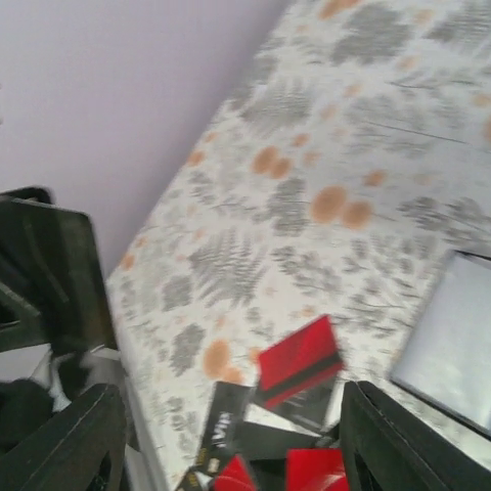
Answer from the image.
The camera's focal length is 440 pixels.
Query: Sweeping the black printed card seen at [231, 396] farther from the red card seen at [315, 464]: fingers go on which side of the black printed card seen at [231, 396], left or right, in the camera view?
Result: Right.
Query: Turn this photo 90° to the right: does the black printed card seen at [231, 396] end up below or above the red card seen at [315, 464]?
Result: Above.
